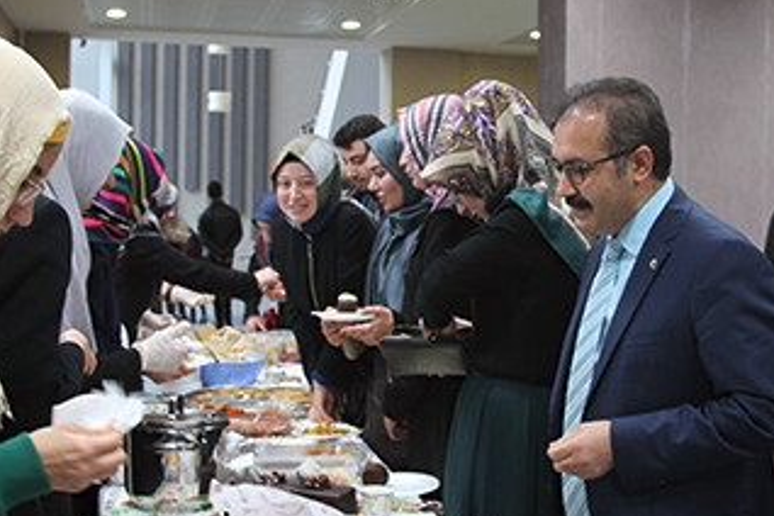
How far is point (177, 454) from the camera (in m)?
2.39
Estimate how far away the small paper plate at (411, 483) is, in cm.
252.5
